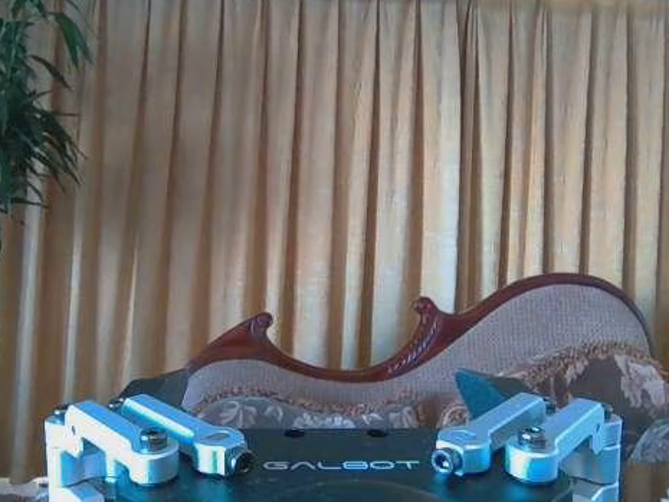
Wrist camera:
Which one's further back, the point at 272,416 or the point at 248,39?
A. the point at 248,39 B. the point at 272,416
A
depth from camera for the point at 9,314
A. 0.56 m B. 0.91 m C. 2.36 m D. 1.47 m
C
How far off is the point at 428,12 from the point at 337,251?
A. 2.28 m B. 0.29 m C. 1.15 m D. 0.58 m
C
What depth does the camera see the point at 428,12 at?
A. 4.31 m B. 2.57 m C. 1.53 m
B
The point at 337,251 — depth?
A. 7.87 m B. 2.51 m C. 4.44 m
B
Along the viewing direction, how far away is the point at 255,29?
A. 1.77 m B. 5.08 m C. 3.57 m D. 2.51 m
D
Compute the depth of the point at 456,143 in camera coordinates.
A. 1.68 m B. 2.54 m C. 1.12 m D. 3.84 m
B
